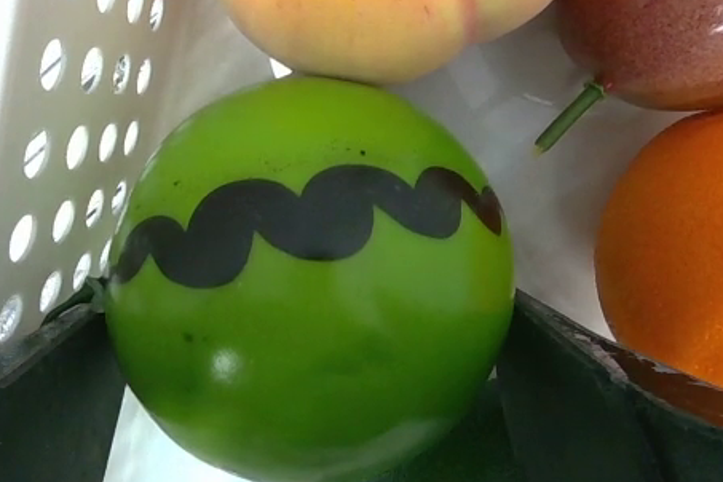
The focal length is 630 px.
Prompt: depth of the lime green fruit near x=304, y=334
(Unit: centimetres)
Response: about 9.1 centimetres

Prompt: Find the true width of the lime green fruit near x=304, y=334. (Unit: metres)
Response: about 0.067 metres

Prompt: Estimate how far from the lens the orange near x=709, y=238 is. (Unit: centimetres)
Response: about 12.5 centimetres

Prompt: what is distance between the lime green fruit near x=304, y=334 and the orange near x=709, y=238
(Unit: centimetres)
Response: about 8.9 centimetres

